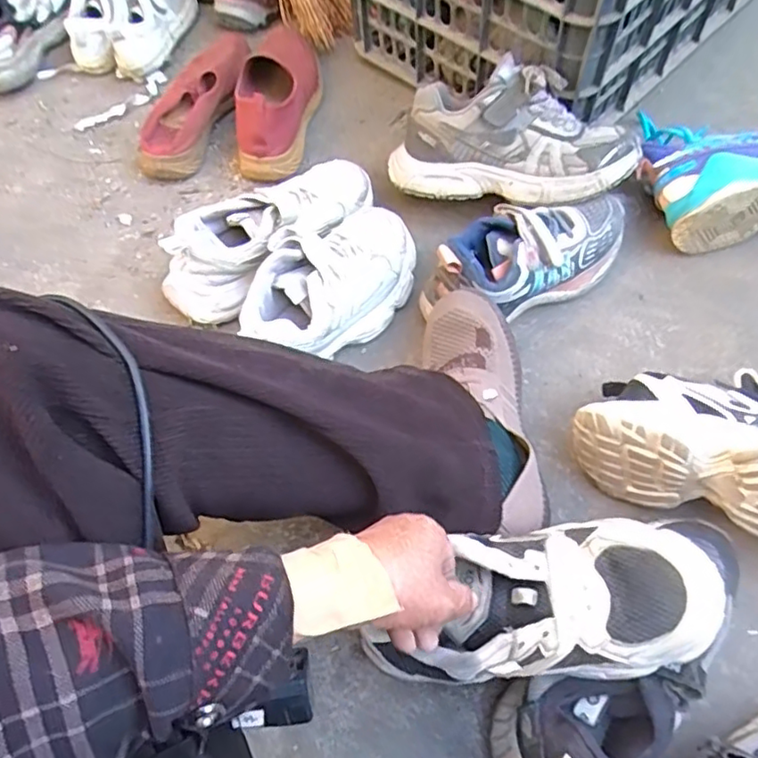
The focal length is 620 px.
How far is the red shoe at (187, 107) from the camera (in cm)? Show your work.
Edges: (234, 32), (154, 179)
True span across the view ≈ 20.2 cm
Apparent span = √((234 - 154)² + (179 - 32)²) = 167 px
Distance from the camera = focal length × true span / apparent span = 620 × 20.2 / 167 = 75.0 cm
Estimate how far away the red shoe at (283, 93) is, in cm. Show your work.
Edges: (296, 30), (249, 180)
True span across the view ≈ 19.0 cm
Apparent span = √((296 - 249)² + (180 - 30)²) = 157 px
Distance from the camera = focal length × true span / apparent span = 620 × 19.0 / 157 = 75.0 cm
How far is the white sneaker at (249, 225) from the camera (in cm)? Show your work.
Edges: (175, 309), (353, 162)
True span across the view ≈ 23.2 cm
Apparent span = √((353 - 175)² + (309 - 162)²) = 231 px
Distance from the camera = focal length × true span / apparent span = 620 × 23.2 / 231 = 62.3 cm
